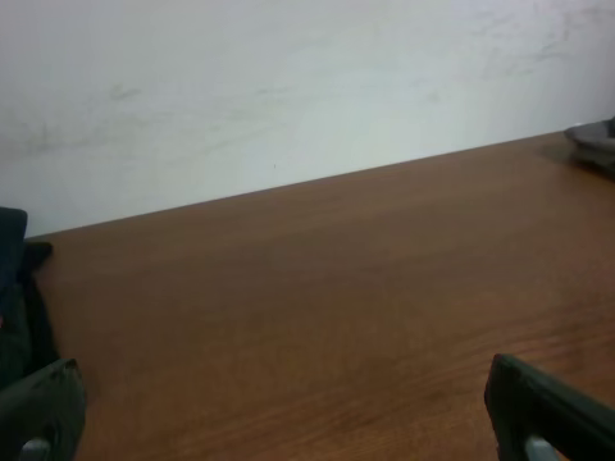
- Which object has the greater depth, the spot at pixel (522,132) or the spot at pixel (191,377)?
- Looks like the spot at pixel (522,132).
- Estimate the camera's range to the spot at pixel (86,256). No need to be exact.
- Roughly 20 inches.
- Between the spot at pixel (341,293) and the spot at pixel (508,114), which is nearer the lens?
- Pretty sure it's the spot at pixel (341,293).
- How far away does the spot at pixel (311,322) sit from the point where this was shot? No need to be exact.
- 15 inches from the camera.
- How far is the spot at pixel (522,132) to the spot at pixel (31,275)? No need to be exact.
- Roughly 30 inches in a straight line.
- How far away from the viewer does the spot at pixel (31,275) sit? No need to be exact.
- Maybe 18 inches.
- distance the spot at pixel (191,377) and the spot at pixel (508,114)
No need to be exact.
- It's about 26 inches.
